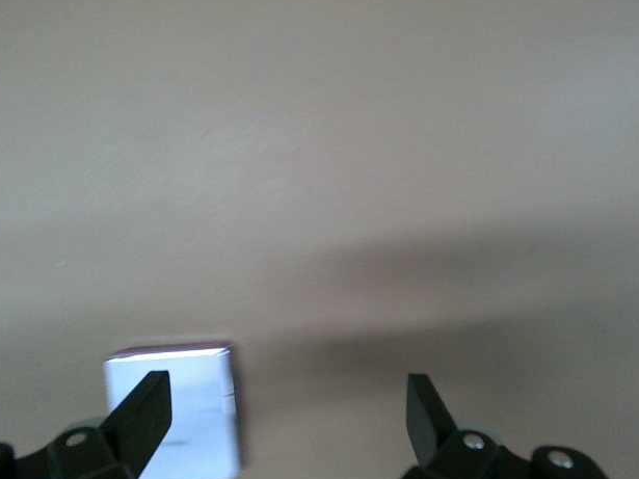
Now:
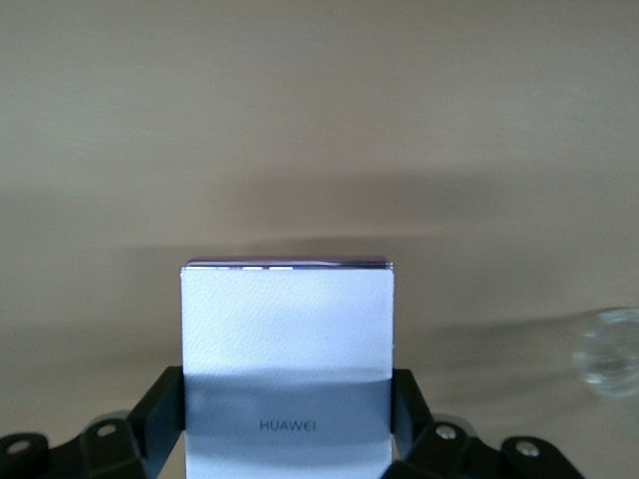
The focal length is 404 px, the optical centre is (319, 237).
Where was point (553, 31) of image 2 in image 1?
out of view
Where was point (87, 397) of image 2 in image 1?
[493, 252]
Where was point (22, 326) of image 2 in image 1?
[434, 185]
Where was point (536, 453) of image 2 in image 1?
on the gripper
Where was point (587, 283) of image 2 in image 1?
out of view
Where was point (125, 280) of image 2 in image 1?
[525, 128]
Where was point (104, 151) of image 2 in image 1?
[504, 10]
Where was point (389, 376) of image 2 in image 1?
on the gripper
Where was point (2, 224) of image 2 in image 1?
[418, 90]
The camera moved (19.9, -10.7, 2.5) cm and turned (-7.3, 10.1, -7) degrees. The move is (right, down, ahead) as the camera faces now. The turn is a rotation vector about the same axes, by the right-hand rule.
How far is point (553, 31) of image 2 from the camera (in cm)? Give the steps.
Same point in image 1: out of view, so can't triangulate
Depth ≈ 22.2 cm
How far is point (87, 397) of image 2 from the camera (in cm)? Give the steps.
Same point in image 1: (493, 252)
Lens distortion: small
With the camera's turn undone = (493, 252) rotated by (7.3, -10.1, 7) degrees = (414, 217)
Disparity in x = 414 - 87 = 327 px
Pixels from centre = 414 - 319 = 95 px
Depth = (focal length * move right - pixels from centre * move ahead) / disparity = (404 * 19.9 - 95 * 2.5) / 327 = (8039.6 - 237.5) / 327 = 7802.1 / 327 = 23.9 cm
